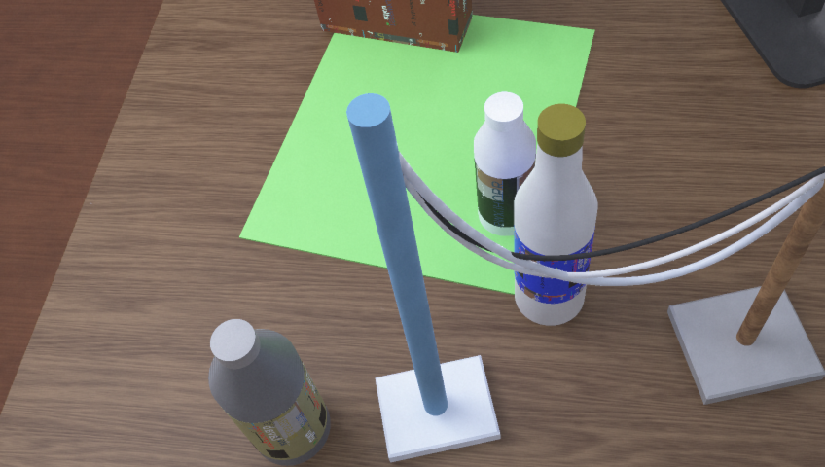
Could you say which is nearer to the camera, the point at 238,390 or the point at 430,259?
the point at 238,390

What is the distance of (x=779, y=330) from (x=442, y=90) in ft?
1.299

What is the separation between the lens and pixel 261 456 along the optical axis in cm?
66.7

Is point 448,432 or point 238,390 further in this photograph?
point 448,432

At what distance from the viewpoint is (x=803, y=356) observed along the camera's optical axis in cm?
64.8

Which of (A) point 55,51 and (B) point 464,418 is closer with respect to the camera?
(B) point 464,418

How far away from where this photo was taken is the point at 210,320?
2.425 feet

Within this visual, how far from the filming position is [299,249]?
767mm

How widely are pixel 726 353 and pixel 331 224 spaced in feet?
1.193

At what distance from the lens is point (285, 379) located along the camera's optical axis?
0.565 meters

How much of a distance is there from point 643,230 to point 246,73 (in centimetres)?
45.3

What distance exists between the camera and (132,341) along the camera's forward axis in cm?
73.6

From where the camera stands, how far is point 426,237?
75.9 cm

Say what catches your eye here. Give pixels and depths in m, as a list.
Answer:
- bottle [268,392]: 0.558 m

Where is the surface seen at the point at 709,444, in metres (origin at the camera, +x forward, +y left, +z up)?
(0.634, -0.228, -0.162)

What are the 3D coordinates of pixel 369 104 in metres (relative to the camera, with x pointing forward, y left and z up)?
(0.361, 0.019, 0.056)

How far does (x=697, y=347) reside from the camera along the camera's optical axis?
66.1cm

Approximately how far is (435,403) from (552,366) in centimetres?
11.2
